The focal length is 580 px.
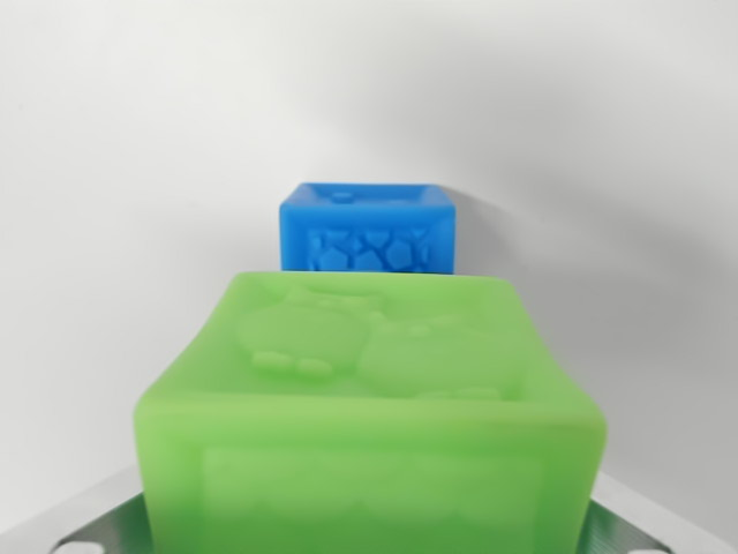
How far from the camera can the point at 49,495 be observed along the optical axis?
0.265 m

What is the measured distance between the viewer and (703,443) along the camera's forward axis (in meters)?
0.258

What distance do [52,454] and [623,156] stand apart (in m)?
0.270

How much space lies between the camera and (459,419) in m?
0.070

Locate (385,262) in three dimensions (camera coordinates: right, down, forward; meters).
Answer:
(0.002, -0.005, 0.184)

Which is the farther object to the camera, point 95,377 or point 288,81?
point 95,377

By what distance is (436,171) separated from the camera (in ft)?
0.741

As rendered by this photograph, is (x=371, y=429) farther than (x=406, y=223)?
No

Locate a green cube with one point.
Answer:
(369, 404)

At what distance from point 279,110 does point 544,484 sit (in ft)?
0.593

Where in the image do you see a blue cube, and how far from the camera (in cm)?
(369,229), 18.1 cm

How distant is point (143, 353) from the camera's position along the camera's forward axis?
247mm

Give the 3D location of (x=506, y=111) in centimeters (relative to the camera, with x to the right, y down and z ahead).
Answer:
(4.8, -6.3, 22.0)

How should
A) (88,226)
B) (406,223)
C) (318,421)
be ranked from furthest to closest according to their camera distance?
(88,226)
(406,223)
(318,421)

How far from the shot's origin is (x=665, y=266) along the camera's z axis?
0.236 meters

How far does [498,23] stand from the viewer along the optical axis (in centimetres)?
21.1

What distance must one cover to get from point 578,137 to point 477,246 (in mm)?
55

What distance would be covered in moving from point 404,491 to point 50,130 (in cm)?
21.2

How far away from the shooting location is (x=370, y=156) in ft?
0.736
